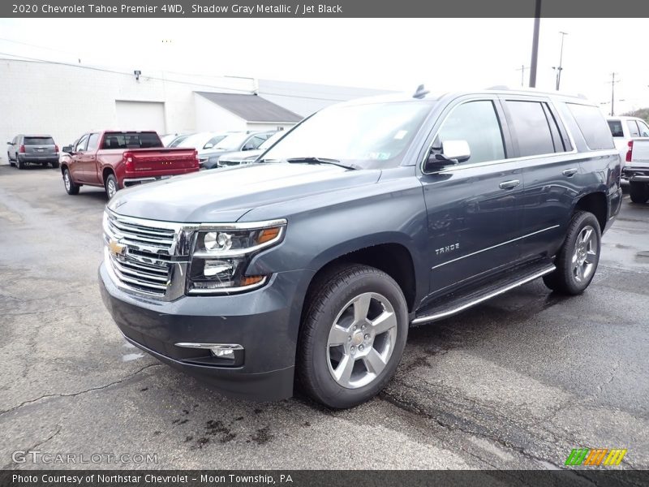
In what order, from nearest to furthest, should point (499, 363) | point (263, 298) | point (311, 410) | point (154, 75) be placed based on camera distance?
1. point (263, 298)
2. point (311, 410)
3. point (499, 363)
4. point (154, 75)

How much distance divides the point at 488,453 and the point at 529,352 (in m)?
1.44

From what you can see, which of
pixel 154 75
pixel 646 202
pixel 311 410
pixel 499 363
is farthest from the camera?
pixel 154 75

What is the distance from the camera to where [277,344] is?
8.73 ft

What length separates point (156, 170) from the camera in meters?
11.8

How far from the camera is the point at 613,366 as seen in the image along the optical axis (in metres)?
3.65

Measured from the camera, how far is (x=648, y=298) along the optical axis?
5.18 meters

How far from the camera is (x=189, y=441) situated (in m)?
2.81

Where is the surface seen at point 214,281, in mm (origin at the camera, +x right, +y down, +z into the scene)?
(-561, 192, 2629)

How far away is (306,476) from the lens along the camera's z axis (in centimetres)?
253

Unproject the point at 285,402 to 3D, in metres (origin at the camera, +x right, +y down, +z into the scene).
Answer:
(-0.25, 0.99, 3.22)

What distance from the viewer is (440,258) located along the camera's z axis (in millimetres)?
3498

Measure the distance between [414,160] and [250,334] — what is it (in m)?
1.66

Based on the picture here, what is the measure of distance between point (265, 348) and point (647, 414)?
2279 millimetres

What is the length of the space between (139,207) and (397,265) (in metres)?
1.65

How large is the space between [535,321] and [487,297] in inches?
37.6

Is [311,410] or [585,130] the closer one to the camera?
[311,410]

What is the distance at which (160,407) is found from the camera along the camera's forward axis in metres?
3.18

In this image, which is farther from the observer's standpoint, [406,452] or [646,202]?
[646,202]

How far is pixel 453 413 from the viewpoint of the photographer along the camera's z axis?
120 inches

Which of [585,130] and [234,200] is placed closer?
[234,200]

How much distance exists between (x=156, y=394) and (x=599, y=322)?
12.1 feet

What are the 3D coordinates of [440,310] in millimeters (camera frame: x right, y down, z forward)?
(817, 469, 3615)
